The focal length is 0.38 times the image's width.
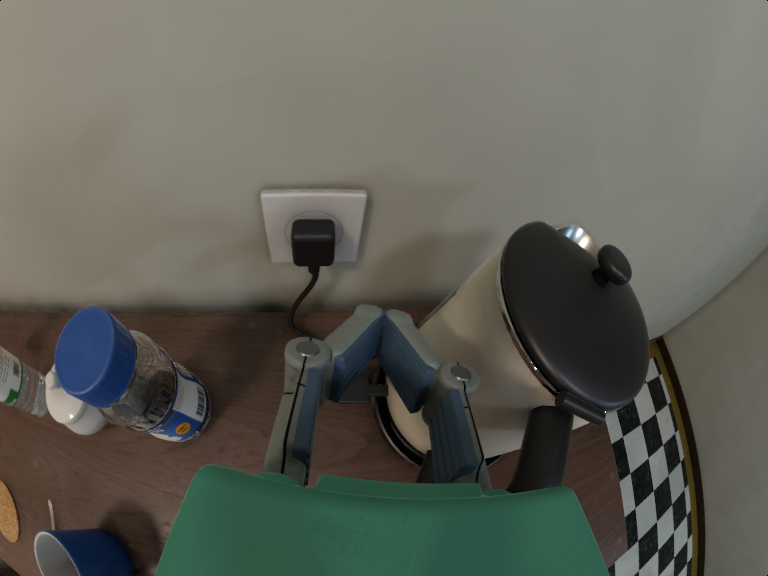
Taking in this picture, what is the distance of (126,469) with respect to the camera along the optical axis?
0.181 metres

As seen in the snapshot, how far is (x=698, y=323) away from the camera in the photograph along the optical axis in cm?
116.4

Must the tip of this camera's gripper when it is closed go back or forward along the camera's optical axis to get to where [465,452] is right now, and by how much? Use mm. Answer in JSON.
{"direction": "back", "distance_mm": 61}

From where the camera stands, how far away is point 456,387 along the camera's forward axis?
0.288ft

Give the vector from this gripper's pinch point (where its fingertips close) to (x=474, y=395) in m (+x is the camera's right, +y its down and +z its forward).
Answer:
(0.052, 0.036, 0.020)

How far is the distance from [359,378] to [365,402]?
0.024m

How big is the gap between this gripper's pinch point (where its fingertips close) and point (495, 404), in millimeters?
72

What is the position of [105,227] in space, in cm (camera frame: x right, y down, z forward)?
(-27.0, -5.9, 18.3)

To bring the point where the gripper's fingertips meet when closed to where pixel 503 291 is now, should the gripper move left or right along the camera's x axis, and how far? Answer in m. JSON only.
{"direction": "right", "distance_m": 0.057}

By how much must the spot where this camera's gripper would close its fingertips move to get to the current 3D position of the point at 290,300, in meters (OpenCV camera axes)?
(-0.112, -0.007, 0.214)

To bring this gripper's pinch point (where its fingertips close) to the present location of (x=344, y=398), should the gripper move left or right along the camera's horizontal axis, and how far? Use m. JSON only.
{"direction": "left", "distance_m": 0.034}

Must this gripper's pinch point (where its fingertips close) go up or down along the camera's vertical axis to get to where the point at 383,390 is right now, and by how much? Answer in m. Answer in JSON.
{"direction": "down", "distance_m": 0.074}

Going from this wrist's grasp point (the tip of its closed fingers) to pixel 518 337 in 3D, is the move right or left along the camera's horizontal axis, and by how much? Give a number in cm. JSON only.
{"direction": "right", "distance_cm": 6.0}

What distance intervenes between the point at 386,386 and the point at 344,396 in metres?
0.041

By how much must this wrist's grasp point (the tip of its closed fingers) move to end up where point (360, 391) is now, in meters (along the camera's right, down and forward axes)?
(-0.020, 0.073, 0.130)

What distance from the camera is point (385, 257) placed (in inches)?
11.71

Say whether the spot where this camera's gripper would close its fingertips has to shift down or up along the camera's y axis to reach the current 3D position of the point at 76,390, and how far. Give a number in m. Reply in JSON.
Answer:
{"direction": "down", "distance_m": 0.039}

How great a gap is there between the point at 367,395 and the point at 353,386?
1.5cm

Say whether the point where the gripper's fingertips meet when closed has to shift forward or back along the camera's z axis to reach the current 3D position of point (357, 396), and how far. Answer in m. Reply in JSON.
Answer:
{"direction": "forward", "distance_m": 0.127}

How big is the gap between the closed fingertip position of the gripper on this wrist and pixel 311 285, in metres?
0.169
